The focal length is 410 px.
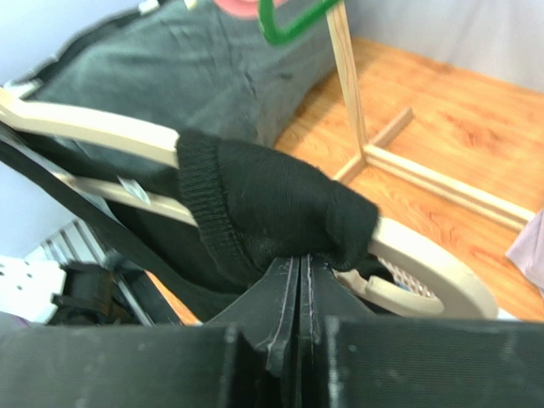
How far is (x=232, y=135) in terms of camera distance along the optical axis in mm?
680

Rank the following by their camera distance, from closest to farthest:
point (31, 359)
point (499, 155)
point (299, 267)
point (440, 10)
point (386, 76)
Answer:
1. point (31, 359)
2. point (299, 267)
3. point (499, 155)
4. point (440, 10)
5. point (386, 76)

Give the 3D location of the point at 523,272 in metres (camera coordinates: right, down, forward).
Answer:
(0.324, 0.088, 0.496)

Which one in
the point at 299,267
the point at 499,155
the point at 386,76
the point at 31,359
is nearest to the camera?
the point at 31,359

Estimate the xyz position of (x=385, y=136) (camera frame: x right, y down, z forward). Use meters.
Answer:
(0.203, -0.119, 0.708)

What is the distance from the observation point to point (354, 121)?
63.0 cm

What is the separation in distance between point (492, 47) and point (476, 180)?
0.28 m

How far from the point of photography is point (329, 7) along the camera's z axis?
29.9cm

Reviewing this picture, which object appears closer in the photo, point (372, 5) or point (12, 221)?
point (12, 221)

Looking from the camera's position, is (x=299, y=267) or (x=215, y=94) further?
(x=215, y=94)

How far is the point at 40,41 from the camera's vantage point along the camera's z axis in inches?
25.44

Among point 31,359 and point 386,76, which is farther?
point 386,76

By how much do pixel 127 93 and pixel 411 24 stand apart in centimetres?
58.1

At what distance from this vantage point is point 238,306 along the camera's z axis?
89mm

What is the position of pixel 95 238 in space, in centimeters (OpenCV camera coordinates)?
(-33.8, 6.6, 80.1)

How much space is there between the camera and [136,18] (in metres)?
0.64

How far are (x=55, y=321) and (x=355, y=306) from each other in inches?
20.82

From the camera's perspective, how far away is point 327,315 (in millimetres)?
82

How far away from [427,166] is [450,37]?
0.969 feet

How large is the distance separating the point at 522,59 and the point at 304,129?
1.339 ft

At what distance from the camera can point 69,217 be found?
0.84 metres

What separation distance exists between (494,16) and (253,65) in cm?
42.1

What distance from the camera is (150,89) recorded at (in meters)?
0.62
